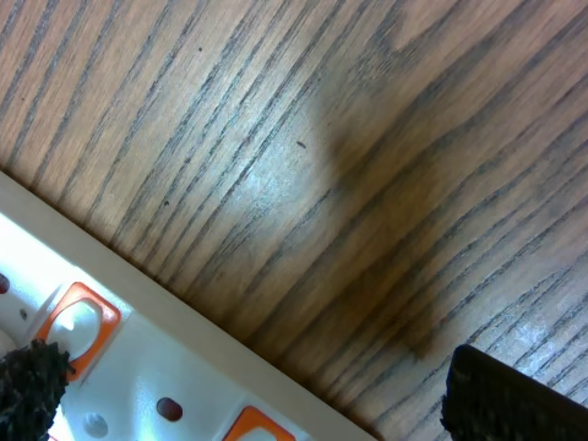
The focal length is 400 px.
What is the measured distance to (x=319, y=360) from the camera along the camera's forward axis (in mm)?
117

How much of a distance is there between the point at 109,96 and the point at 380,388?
0.372ft

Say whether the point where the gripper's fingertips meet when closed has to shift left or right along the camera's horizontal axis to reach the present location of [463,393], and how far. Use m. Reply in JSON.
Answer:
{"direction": "right", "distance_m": 0.047}

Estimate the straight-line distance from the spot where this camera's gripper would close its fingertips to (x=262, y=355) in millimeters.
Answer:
25

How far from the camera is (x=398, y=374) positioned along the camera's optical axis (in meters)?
0.115

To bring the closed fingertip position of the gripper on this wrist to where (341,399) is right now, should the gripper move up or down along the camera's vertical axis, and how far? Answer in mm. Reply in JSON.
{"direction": "down", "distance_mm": 18}

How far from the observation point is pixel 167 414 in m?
0.097

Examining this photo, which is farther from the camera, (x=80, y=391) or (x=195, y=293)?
(x=195, y=293)

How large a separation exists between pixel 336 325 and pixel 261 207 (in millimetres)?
39

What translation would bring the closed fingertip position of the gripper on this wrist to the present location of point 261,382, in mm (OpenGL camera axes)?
(0, -8, -10)

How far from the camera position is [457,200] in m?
0.104

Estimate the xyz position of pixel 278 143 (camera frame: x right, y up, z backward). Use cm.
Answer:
(-0.4, 2.0, -10.6)

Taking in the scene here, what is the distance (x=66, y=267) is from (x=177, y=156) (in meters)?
0.041

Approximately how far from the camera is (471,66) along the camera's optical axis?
0.323 ft

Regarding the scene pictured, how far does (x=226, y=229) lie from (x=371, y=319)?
48 mm

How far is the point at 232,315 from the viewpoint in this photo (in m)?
0.117

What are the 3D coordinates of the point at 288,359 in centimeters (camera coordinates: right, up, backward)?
(-0.2, -4.1, -11.8)

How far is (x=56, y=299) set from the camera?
9.7 centimetres

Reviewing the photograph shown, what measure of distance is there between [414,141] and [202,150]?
55 mm

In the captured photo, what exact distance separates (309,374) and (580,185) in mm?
85

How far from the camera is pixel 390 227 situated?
0.107 m

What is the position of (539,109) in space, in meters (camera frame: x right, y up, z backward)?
(0.058, 0.026, -0.099)

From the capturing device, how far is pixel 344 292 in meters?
0.112
